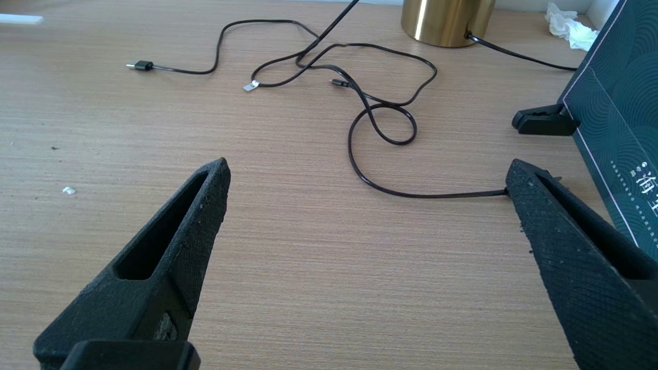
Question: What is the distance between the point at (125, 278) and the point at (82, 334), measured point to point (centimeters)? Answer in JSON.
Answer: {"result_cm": 1.4}

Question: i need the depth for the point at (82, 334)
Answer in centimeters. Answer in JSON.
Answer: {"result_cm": 6.3}

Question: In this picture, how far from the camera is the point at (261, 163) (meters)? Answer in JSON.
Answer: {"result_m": 0.364}

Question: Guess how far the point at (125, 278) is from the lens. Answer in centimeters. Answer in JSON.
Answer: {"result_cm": 7.6}

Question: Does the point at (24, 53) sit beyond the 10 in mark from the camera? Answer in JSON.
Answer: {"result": true}

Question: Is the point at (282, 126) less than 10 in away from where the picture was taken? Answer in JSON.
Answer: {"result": false}

